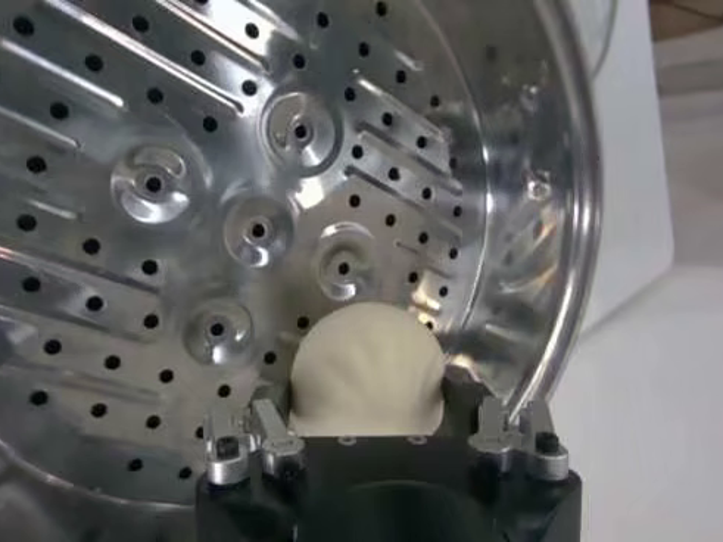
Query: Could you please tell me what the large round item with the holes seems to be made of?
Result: Shiny metal, perhaps stainless steel
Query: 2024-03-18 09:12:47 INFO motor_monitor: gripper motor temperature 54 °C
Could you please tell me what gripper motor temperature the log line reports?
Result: The log line reports a gripper motor temperature of 54 °C.
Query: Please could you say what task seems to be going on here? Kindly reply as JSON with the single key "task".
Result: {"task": "picking up or placing a pale rounded object in a perforated pan"}
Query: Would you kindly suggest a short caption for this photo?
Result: Gripper with a pale, rounded object over a steamer-like pan
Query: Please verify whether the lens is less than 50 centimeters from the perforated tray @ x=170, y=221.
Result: Yes.
